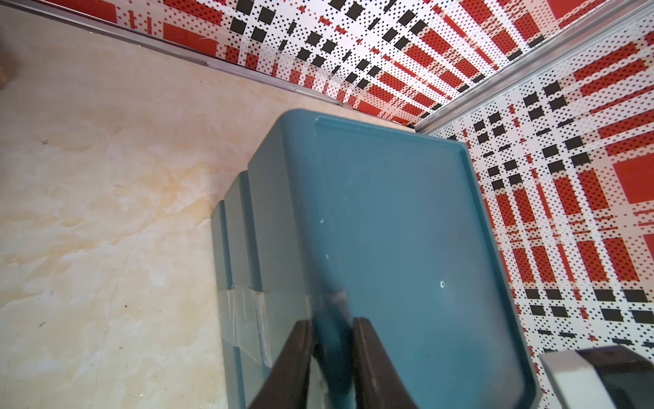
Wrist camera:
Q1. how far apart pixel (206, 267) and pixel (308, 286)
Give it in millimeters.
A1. 220 millimeters

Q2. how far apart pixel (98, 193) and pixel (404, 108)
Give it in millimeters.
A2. 585 millimeters

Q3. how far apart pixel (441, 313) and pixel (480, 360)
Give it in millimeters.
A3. 46 millimeters

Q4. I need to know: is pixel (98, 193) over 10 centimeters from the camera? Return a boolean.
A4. true

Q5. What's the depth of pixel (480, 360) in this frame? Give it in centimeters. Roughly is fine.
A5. 15 centimeters

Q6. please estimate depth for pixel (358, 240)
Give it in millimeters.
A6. 121 millimeters

